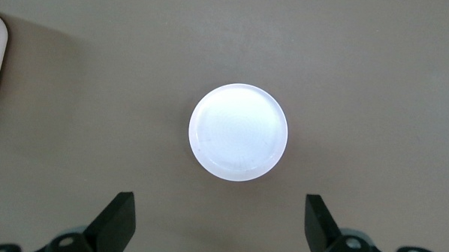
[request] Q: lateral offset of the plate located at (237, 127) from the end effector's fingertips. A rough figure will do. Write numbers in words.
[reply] Right by six millimetres.
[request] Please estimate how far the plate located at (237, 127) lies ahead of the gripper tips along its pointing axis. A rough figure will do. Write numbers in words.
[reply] Three hundred ninety-one millimetres.
